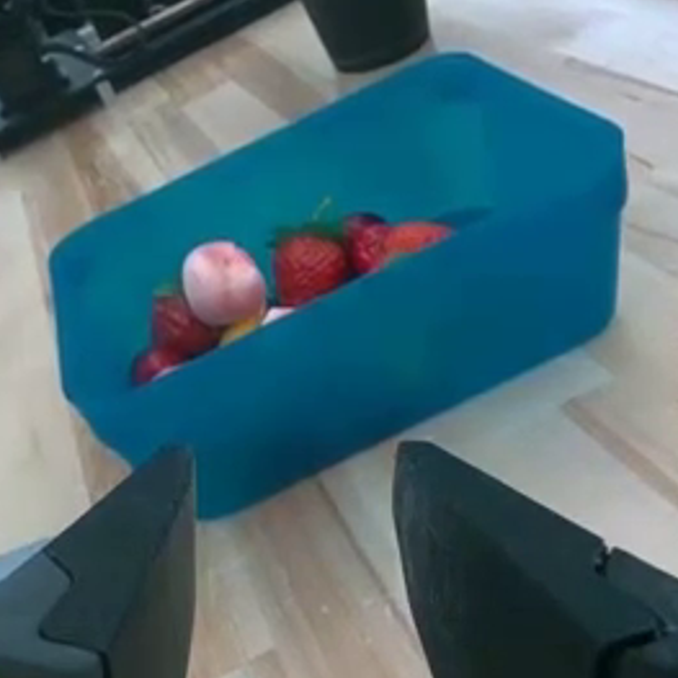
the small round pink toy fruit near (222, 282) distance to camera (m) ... 0.315
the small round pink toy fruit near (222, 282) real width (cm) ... 3.1
